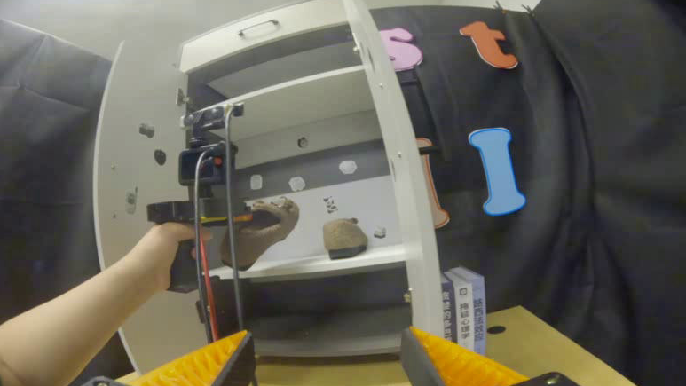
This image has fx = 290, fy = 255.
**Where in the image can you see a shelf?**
324,263

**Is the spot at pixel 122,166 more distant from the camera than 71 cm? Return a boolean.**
False

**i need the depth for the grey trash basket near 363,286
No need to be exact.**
I'd need a view that shows the grey trash basket, and this one doesn't.

